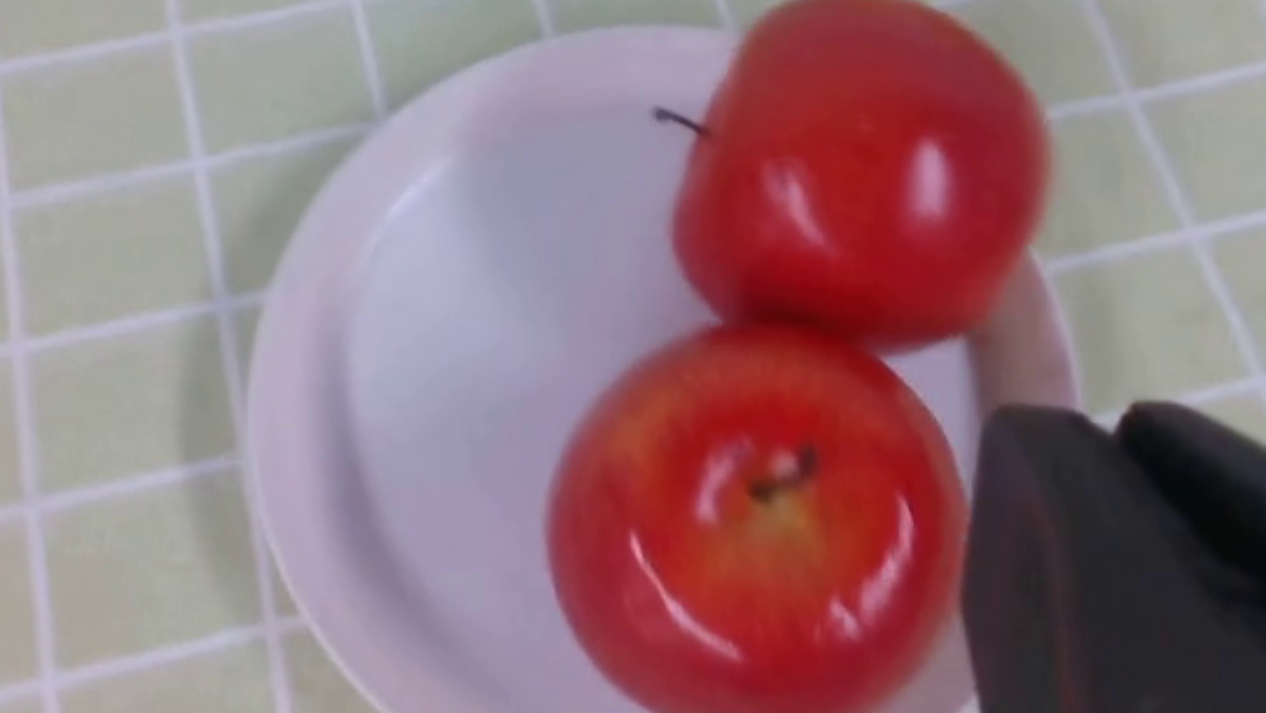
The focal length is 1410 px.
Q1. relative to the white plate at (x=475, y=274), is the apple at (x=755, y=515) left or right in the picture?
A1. Right.

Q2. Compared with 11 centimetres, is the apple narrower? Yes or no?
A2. Yes.

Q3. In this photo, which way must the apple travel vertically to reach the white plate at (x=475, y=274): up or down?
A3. Up.

